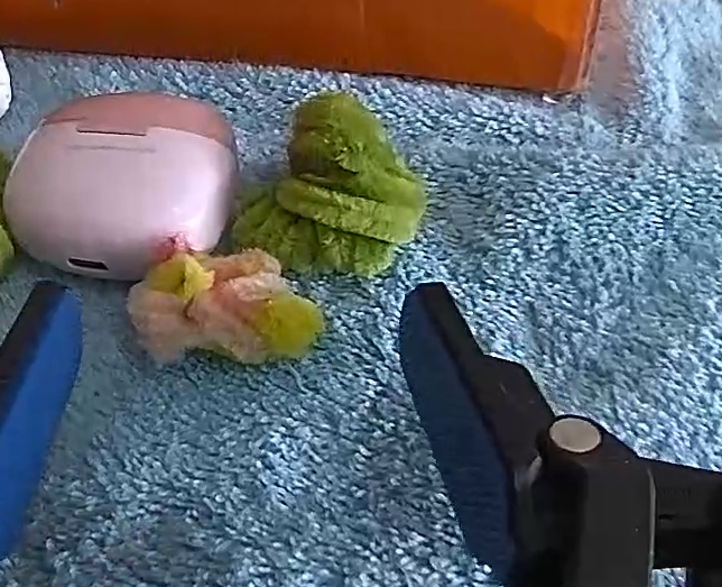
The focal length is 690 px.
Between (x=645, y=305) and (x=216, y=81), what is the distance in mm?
122

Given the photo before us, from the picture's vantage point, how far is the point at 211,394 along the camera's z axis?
13.1 centimetres

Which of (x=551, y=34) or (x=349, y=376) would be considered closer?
(x=349, y=376)

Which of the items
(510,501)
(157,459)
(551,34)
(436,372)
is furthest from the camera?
(551,34)

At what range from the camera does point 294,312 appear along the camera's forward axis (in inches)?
5.00

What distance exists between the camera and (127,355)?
0.443ft

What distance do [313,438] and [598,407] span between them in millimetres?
54

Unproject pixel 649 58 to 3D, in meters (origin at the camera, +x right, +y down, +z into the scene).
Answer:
(0.090, -0.064, 0.188)

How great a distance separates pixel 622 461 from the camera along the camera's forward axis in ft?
0.254

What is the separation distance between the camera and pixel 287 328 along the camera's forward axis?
0.126 metres

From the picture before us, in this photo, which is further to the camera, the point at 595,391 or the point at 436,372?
the point at 595,391

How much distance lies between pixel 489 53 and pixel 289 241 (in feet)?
0.254

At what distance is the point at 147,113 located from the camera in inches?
5.59

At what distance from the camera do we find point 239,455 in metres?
0.124

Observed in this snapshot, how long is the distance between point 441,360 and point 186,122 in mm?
79

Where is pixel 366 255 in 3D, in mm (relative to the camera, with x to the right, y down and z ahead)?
(1, -7, 136)

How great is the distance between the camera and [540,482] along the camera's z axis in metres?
0.078

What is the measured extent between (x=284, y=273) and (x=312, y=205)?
0.066 feet

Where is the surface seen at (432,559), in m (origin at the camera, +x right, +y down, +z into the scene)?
(0.013, 0.046, 0.113)

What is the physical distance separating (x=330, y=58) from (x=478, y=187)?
55mm

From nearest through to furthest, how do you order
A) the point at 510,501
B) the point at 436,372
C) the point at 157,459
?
the point at 510,501 < the point at 436,372 < the point at 157,459

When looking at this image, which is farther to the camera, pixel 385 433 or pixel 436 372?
pixel 385 433

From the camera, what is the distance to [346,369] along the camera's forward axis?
0.442 ft
